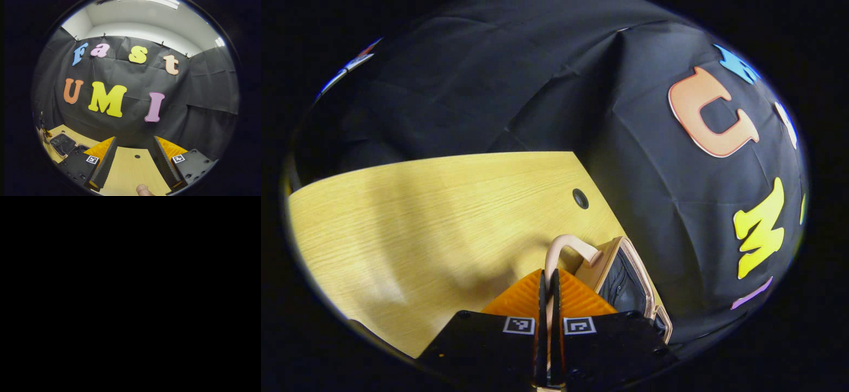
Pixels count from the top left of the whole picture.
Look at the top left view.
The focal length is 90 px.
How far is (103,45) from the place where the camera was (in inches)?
34.96

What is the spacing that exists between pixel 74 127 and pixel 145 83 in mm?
1004

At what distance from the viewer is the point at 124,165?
0.523 metres

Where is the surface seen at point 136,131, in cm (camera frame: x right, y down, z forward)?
(5.9, 38.0, 84.2)

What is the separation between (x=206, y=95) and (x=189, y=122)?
1.385 ft

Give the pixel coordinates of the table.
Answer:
(132,174)

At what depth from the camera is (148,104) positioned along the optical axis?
84.7cm

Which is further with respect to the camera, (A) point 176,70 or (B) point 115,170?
(A) point 176,70

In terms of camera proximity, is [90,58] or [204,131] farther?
[90,58]

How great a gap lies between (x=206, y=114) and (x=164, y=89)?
22.44 inches

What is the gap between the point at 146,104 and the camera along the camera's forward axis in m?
0.844

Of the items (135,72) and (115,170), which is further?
(135,72)

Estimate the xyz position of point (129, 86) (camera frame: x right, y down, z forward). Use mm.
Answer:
(-11, -127, 849)

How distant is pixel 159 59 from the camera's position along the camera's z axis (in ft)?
3.016

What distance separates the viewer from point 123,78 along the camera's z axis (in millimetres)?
853

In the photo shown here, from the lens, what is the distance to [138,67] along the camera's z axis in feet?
2.875

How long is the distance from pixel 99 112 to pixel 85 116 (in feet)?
0.621

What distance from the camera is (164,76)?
0.890m
